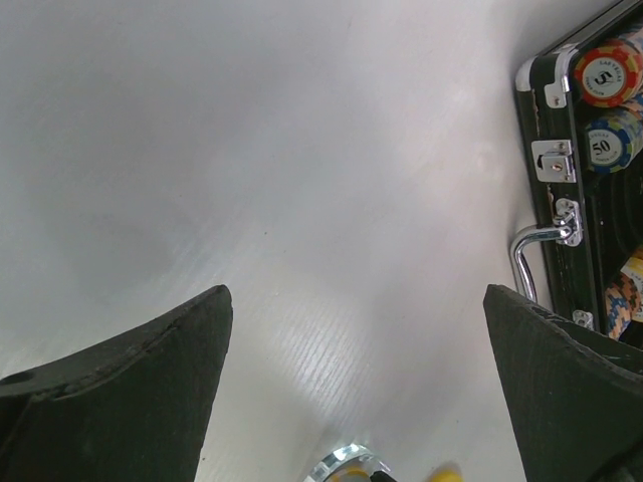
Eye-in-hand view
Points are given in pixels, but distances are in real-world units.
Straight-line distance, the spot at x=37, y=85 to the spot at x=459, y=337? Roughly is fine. roughly 24 centimetres
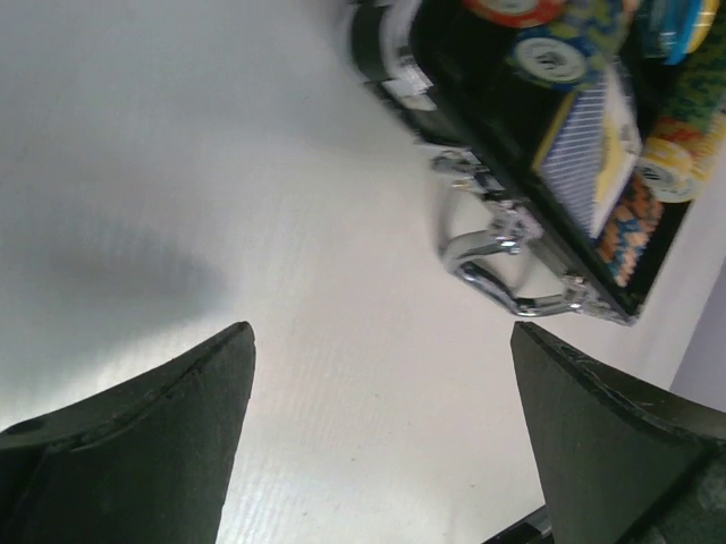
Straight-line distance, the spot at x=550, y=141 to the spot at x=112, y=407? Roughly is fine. roughly 19 centimetres
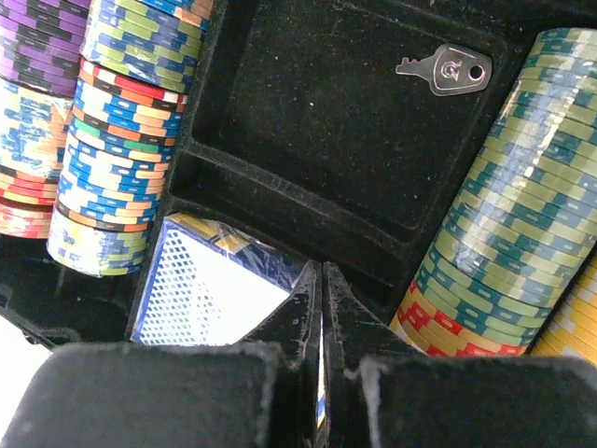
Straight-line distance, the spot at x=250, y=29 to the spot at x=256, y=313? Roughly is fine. roughly 11 centimetres
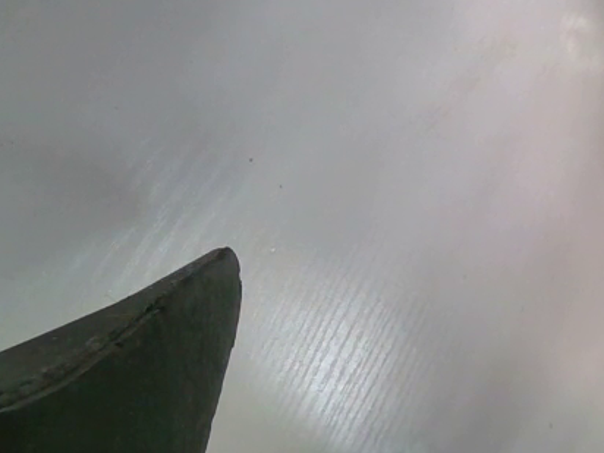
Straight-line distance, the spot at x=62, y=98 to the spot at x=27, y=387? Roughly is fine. roughly 9 centimetres
